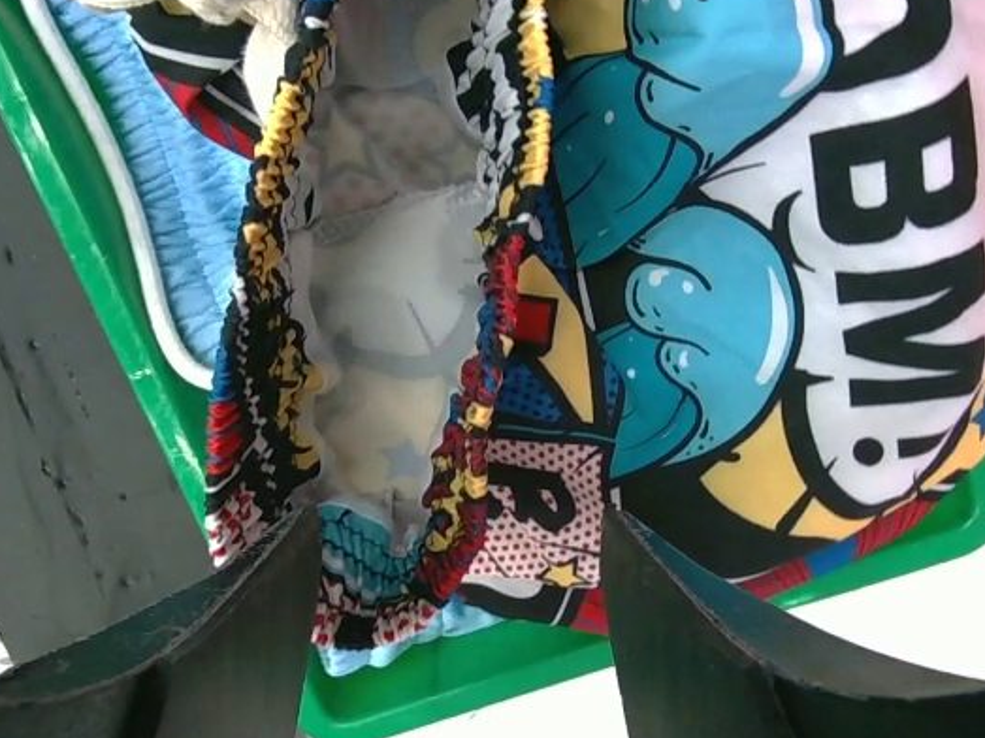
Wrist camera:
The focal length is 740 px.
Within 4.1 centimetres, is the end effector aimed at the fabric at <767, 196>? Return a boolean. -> False
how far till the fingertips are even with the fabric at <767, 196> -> 6.3 centimetres.
